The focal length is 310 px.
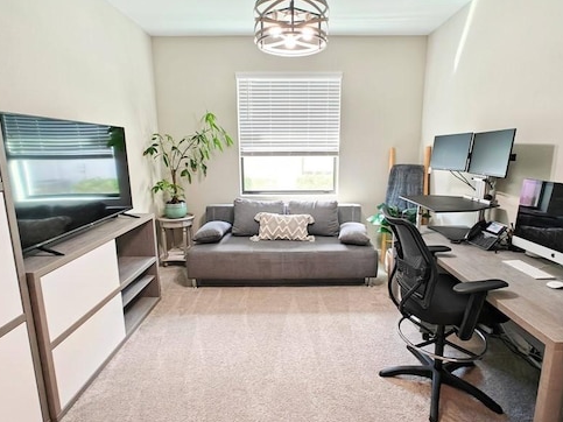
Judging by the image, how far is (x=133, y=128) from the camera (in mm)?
3284

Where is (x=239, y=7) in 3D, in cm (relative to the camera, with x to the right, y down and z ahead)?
(-38, -188, 285)

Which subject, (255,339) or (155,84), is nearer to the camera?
(255,339)

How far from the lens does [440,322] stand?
1.65 meters

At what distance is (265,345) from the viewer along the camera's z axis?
2.33m

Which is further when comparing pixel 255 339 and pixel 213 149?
pixel 213 149

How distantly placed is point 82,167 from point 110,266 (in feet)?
2.27

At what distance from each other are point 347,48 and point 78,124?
2952 mm

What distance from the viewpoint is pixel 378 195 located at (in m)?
3.99

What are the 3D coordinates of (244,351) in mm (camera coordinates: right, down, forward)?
(-264, 1004, 2275)

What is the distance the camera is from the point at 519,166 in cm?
215

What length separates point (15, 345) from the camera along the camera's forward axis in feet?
4.80

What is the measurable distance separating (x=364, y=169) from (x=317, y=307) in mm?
1899

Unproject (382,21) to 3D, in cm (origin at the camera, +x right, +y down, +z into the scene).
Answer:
(105, -196, 315)

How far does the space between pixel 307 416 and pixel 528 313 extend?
1207 mm

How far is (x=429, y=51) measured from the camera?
11.6 feet

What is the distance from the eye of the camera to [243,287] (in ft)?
10.8

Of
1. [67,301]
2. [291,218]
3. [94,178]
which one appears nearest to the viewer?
[67,301]

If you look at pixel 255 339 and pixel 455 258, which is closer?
pixel 455 258

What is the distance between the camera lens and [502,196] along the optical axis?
2.29m

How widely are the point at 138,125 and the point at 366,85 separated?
8.73 feet

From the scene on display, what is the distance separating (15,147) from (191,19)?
2.26m

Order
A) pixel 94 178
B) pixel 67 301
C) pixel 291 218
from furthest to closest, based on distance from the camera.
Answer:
pixel 291 218 > pixel 94 178 > pixel 67 301
